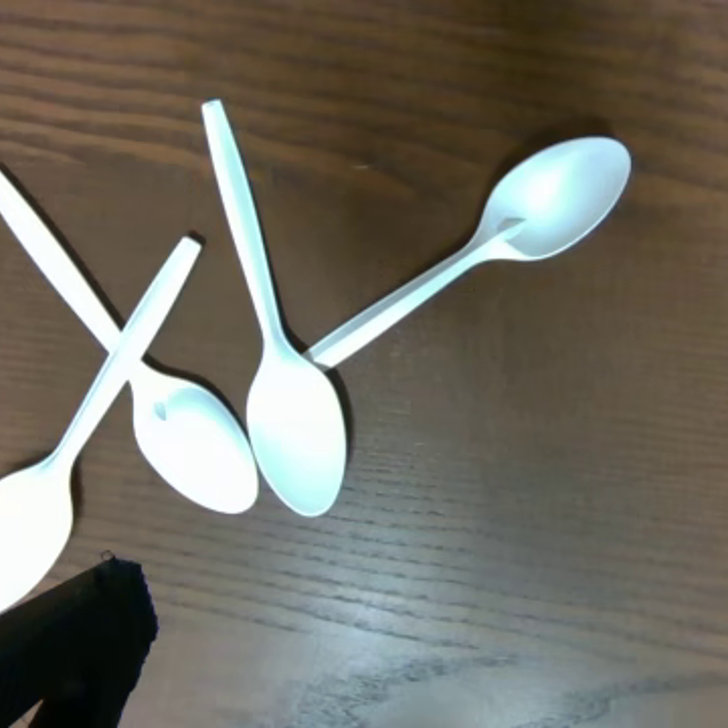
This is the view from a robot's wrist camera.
Query: How should I move, left or right, to get my gripper in line with the white utensil at 13,532?
Result: To center on the white utensil at 13,532, the arm must translate left.
Query: The white utensil at 13,532 — how far ahead of the fingertips along the approach axis? Round it.
Result: The axial distance from the jaws to the white utensil at 13,532 is 13 cm.
